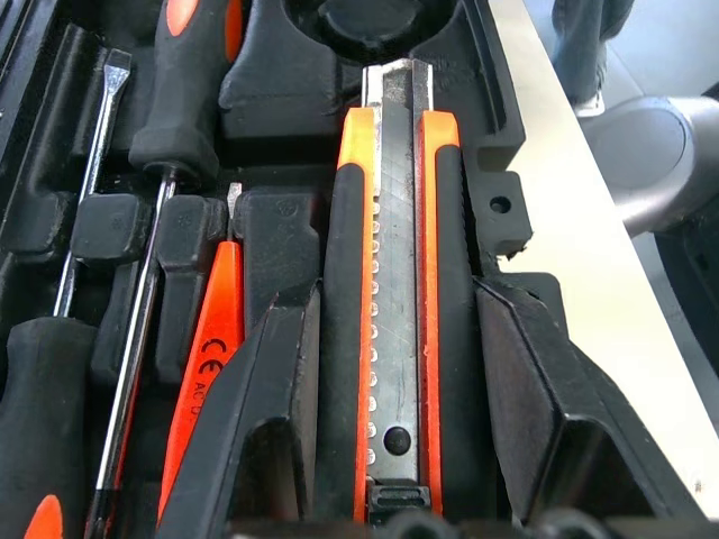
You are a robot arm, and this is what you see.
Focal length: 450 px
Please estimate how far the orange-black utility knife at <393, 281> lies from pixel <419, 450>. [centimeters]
3.5

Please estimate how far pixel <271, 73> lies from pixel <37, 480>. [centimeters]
11.8

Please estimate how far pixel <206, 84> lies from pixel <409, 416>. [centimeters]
11.1

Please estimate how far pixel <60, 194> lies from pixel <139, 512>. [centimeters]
8.7

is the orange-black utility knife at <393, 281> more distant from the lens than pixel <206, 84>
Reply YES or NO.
NO.

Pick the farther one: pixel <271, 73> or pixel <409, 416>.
pixel <271, 73>

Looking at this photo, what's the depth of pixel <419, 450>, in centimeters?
8.3

